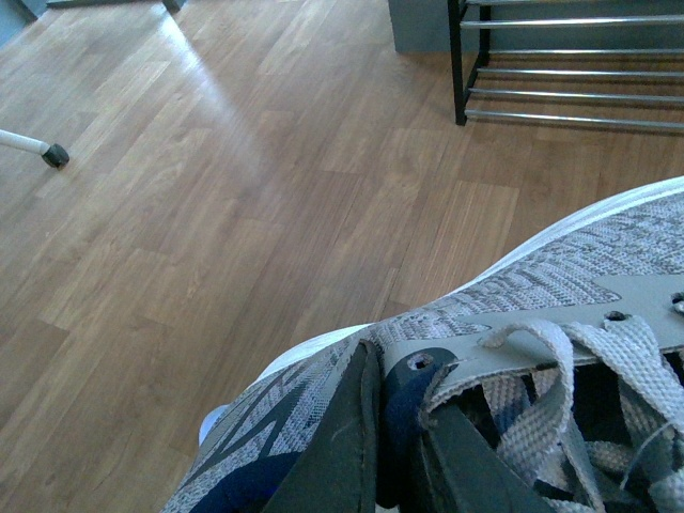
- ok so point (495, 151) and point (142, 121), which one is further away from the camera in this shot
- Point (142, 121)
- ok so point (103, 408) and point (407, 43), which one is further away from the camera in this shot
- Point (407, 43)
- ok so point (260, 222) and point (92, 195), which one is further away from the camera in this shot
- Point (92, 195)
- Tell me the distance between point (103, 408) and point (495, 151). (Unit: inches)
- 30.8 in
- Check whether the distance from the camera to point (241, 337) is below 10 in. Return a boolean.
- False
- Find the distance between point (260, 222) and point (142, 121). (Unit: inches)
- 24.0 in
